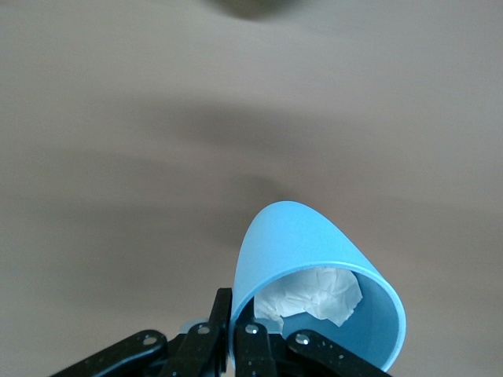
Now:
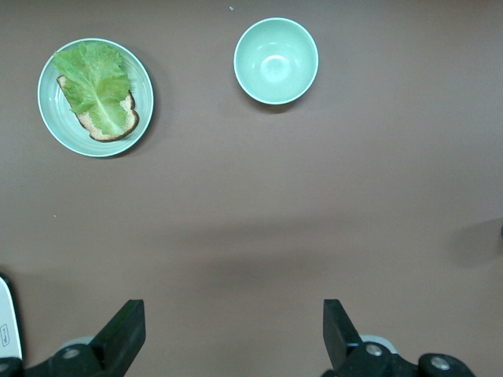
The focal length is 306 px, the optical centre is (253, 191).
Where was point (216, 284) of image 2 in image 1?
[78, 287]
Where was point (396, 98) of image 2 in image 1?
[473, 56]
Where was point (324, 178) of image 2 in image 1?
[292, 170]
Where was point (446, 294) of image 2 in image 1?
[408, 360]
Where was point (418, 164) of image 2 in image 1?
[453, 186]
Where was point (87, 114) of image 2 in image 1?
out of view
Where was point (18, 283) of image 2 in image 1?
out of view
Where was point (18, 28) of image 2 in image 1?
out of view
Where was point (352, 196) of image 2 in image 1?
[328, 210]
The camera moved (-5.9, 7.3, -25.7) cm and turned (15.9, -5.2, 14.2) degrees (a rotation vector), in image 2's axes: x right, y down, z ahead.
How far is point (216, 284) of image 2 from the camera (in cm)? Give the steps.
Same point in image 1: (78, 287)
Lens distortion: small
Corrected for the turn = (78, 287) rotated by (-15.9, 5.2, -14.2) degrees = (131, 428)
Shift in y = 428 - 284 = 144 px
Pixels from centre = 428 - 191 = 237 px
Depth = (focal length * move down - pixels from centre * move ahead) / shift = (306 * 7.3 - 237 * (-25.7)) / 144 = (2233.8 - (-6090.9)) / 144 = 8324.7 / 144 = 57.8 cm
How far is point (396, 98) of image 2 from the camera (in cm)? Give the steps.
Same point in image 1: (473, 56)
Lens distortion: small
Corrected for the turn = (473, 56) rotated by (-15.9, 5.2, -14.2) degrees = (463, 93)
Shift in x = 463 - 396 = 67 px
Pixels from centre = 463 - 253 = 210 px
Depth = (focal length * move right - pixels from centre * move ahead) / shift = (306 * (-5.9) - 210 * (-25.7)) / 67 = (-1805.4 - (-5397)) / 67 = 3591.6 / 67 = 53.6 cm
